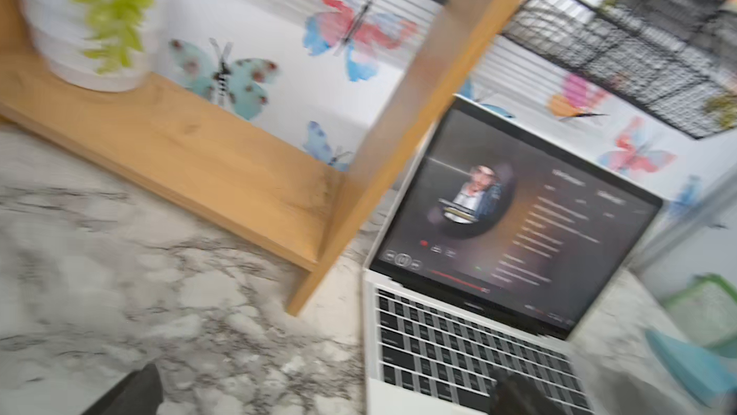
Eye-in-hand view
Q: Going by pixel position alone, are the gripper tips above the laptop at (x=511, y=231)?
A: no
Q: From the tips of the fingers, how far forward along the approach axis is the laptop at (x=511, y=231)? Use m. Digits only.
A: 0.271
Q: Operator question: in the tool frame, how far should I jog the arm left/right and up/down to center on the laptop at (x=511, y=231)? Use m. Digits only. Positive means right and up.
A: [+0.213, -0.129]
